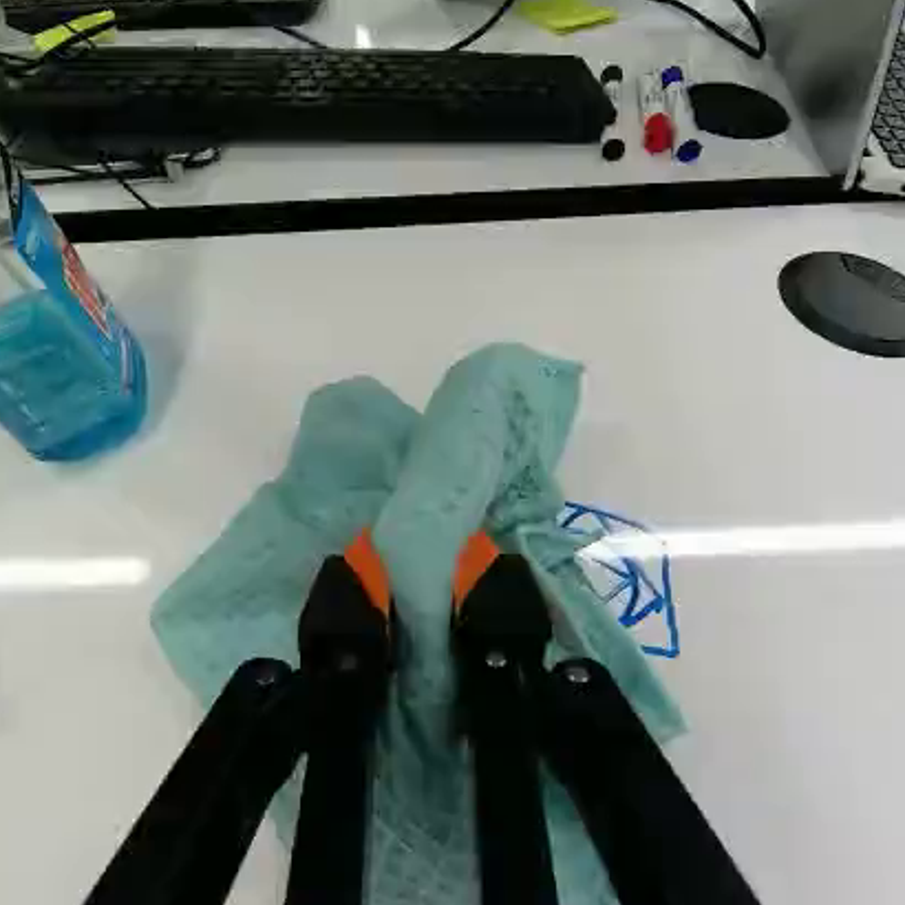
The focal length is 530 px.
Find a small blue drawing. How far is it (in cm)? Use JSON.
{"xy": [621, 579], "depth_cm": 22.1}
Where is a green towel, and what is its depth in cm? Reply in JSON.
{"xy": [469, 464], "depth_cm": 15.6}
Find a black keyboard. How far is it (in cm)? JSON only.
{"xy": [104, 100], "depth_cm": 36.3}
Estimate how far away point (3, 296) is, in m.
0.182
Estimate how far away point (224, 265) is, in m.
0.328
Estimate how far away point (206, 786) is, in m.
0.099
